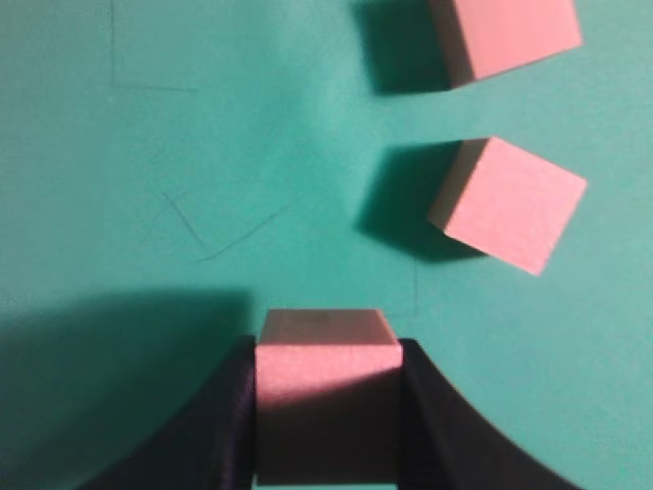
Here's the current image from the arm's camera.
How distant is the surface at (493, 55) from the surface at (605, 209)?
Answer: approx. 2.9 in
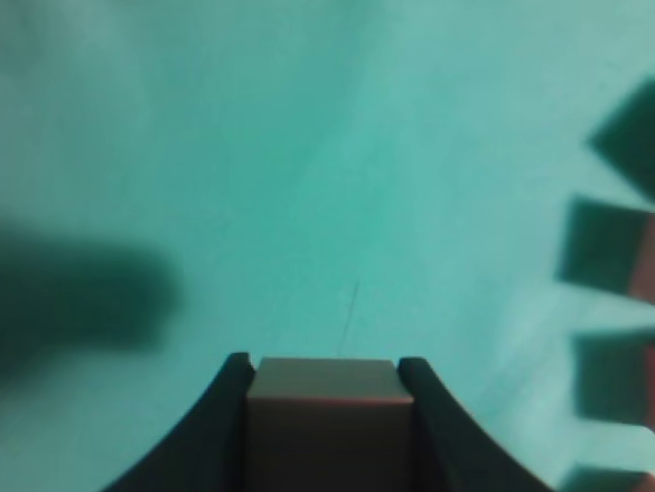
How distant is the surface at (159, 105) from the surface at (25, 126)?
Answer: approx. 2.0 in
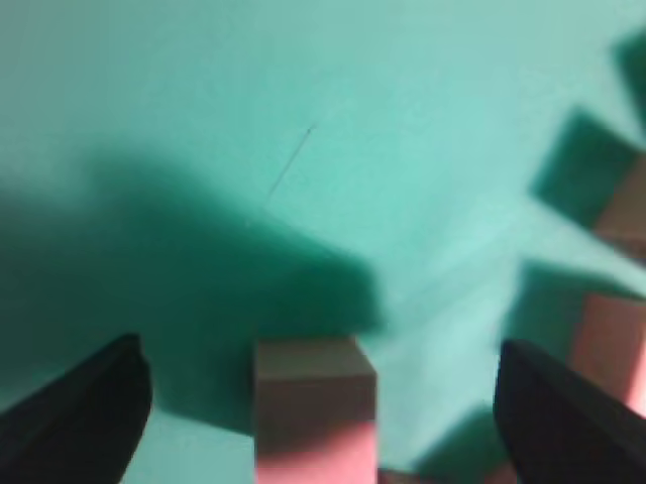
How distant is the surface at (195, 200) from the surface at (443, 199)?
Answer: approx. 2.9 in
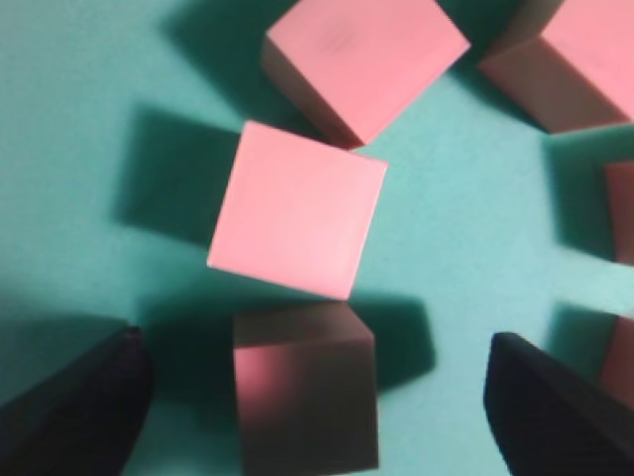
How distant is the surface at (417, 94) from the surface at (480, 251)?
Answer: approx. 2.2 in
